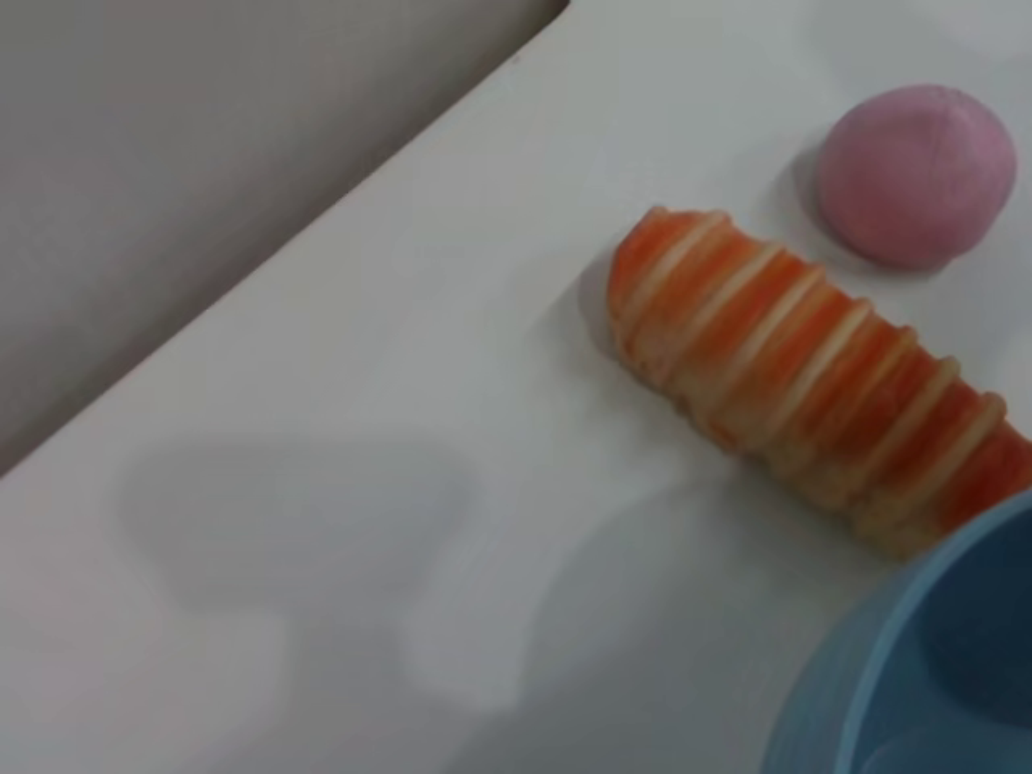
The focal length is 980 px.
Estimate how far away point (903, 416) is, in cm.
28.4
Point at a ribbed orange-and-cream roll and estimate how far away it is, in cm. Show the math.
Pixel: (815, 405)
Opposite edges: (761, 462), (866, 304)
Apparent size = √((866 − 761)² + (462 − 304)²) = 190 px
Real size ≈ 5.8 cm
Depth = focal length × real size ÷ apparent size = 980 × 5.8 ÷ 190 = 29.9 cm
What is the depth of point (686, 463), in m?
0.32
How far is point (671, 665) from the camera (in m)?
0.29
